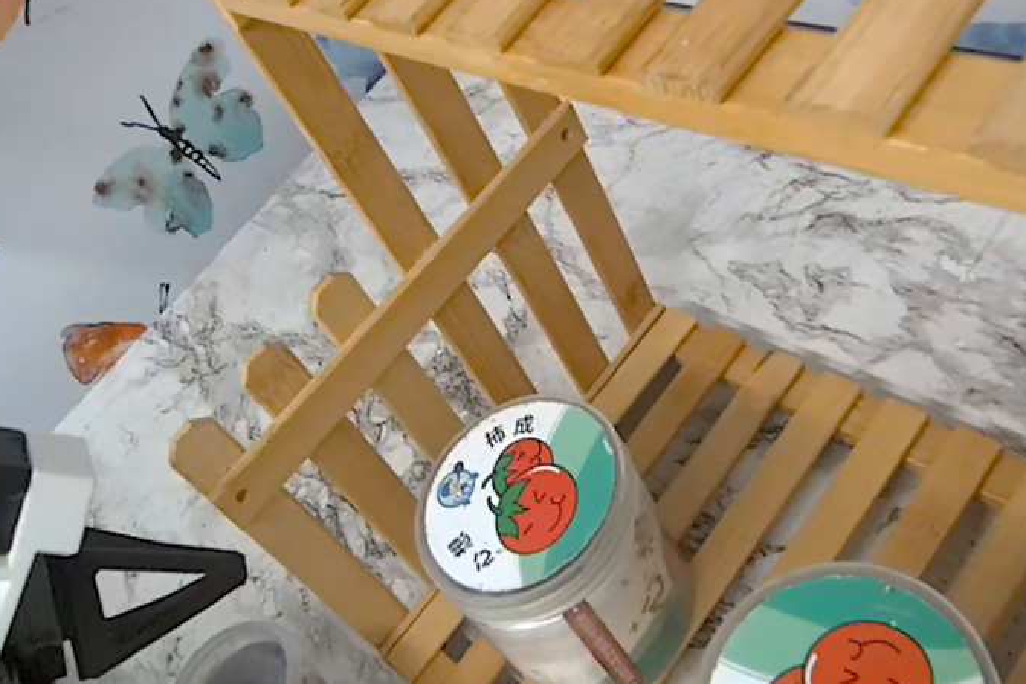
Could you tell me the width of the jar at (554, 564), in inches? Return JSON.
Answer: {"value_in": 2.9}
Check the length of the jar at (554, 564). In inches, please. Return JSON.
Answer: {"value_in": 4.5}
